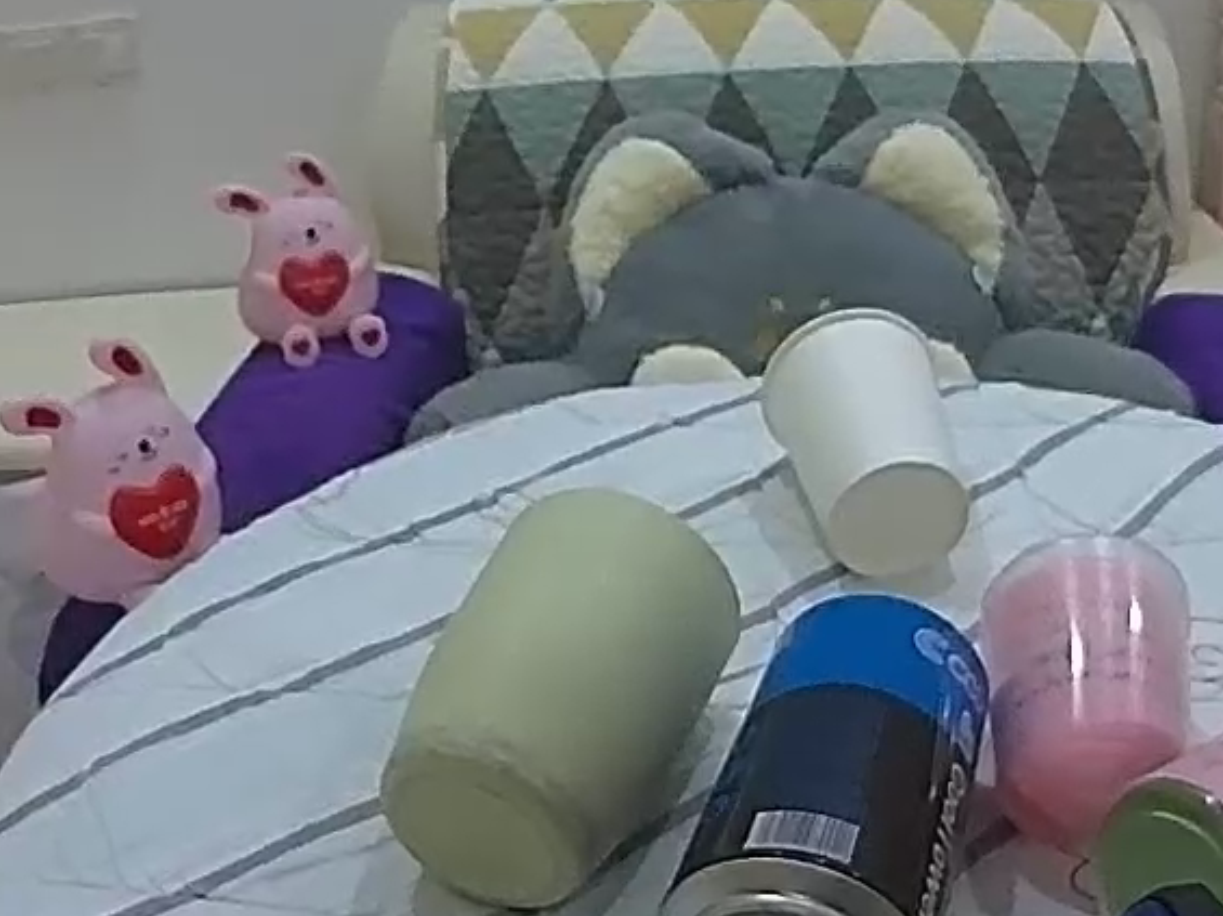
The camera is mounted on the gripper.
Suppose a straight sweep across the picture passes the pink plastic cup seen at (1087, 618) and then the white paper cup seen at (858, 412). Does it end on the left or right side?
left
Which direction, right or left, would a camera pan that heads away from the pink plastic cup seen at (1087, 618)?
left
